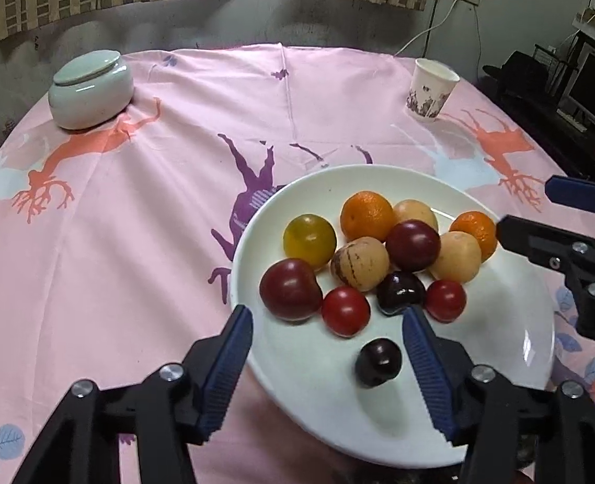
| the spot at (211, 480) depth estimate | 146 millimeters |
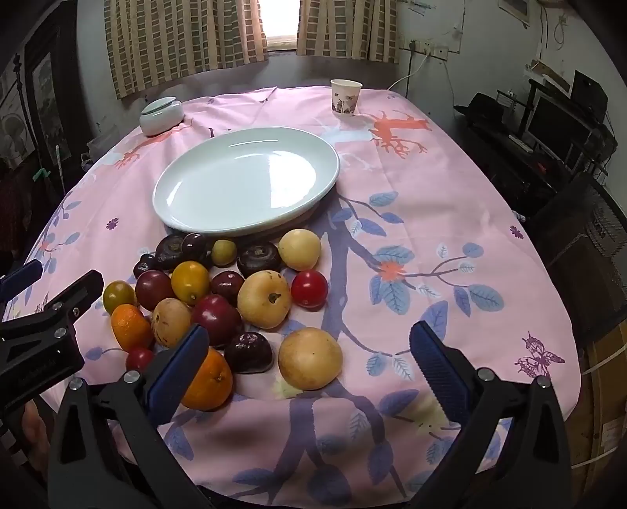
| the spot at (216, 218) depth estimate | 266 millimeters |
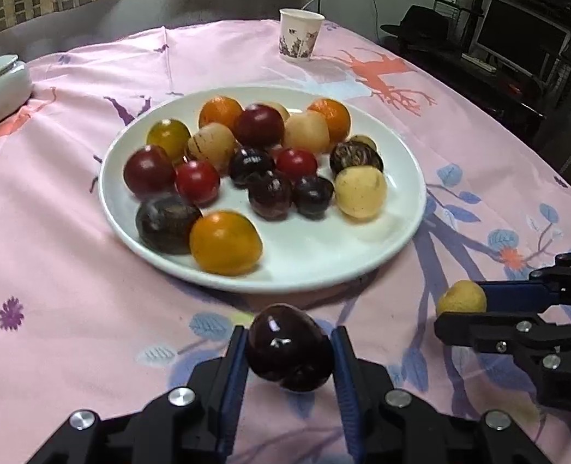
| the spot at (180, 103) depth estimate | 304 millimeters |
